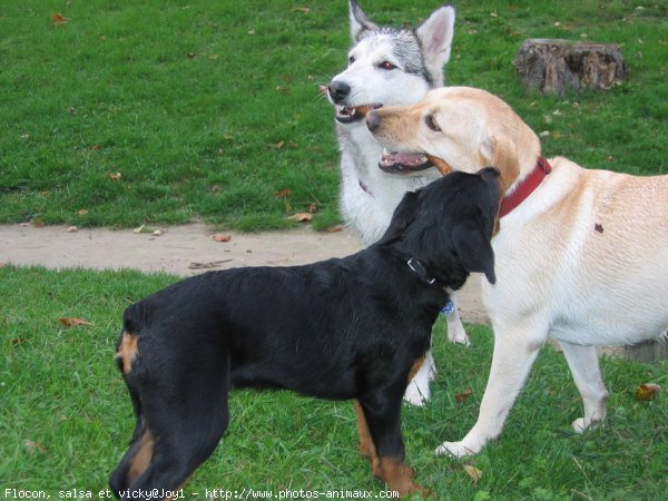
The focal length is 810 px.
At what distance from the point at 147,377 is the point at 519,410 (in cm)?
220

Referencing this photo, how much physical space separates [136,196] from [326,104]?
333cm

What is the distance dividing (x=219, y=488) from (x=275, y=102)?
891 centimetres

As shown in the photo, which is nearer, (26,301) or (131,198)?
(26,301)

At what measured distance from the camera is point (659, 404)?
4.47m

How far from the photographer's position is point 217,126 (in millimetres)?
11461

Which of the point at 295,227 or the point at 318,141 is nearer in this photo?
the point at 295,227

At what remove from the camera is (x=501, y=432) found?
4133 mm

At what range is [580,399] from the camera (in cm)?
466

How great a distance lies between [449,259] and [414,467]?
103 centimetres

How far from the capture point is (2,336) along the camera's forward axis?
4828 mm

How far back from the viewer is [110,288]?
6.26 metres

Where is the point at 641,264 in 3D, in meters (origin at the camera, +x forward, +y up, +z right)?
(3.70, -0.06, 1.40)

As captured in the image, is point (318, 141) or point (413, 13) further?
point (413, 13)

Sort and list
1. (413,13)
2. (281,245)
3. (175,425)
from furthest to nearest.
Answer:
(413,13) > (281,245) > (175,425)

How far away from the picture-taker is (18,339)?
15.8 feet

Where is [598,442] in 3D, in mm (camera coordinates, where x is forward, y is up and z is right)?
(4098, -966, 1330)

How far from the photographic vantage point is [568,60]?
1138 centimetres

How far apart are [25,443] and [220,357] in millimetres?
1183

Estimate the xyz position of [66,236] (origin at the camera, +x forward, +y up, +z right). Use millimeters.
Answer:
(8805, 150, -2894)

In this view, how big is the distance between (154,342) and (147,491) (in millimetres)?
547

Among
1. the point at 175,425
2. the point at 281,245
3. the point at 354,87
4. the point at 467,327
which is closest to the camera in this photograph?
the point at 175,425

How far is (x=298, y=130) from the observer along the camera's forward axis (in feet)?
36.3
